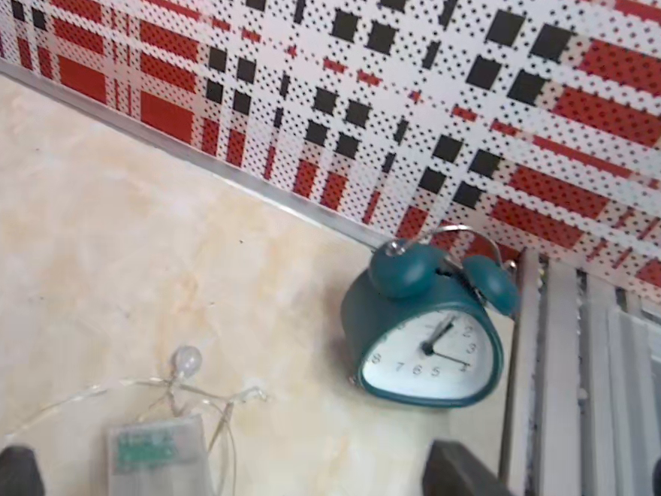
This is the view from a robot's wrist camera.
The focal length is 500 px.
Where along the depth axis is point (180, 230), counting from the camera? Roughly is fine.

39 cm

how far away is point (83, 437) from the camera in this shot
Roughly is fine.

28 cm

Which of these two is further from the camera: point (421, 93), point (306, 167)?

Point (306, 167)

Find the depth of point (381, 183). Roughly is fine.

49 cm

Quick sanity check: point (153, 131) more than 100 cm out from the camera?

No

Is point (34, 5) more than 81 cm from where the picture was taken?

No

